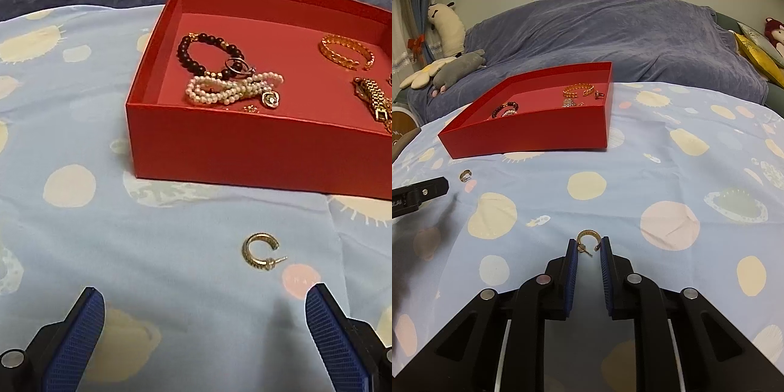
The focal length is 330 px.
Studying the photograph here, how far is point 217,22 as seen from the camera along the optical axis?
0.990 feet

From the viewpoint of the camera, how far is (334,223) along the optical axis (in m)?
0.164

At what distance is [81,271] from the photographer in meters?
0.139

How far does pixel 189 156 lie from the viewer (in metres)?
0.159

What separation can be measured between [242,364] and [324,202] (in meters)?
0.098

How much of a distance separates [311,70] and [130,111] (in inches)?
7.49

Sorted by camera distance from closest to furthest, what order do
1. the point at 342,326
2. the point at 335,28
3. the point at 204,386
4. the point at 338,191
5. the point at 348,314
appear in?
the point at 342,326, the point at 204,386, the point at 348,314, the point at 338,191, the point at 335,28

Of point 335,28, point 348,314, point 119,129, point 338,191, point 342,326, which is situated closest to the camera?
point 342,326

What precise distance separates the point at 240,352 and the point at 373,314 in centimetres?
6.8

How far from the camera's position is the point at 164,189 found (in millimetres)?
170

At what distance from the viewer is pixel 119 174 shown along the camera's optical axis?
6.87 inches

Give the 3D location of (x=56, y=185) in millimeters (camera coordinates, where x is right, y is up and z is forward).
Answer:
(-76, 6, 167)

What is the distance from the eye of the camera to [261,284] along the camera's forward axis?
0.465ft

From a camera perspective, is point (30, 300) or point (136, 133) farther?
point (136, 133)

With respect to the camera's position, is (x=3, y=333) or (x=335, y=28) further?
(x=335, y=28)

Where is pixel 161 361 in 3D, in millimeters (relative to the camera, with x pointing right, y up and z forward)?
(-14, -65, 118)

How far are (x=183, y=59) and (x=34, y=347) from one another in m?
0.226

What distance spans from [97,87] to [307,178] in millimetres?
156

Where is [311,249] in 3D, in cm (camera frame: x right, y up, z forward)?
(5.7, -2.6, 15.4)

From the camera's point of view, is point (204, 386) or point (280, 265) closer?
point (204, 386)

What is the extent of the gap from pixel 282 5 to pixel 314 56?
0.076 meters

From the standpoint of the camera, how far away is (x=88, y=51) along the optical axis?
0.253m

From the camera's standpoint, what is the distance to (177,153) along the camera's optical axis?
0.158m
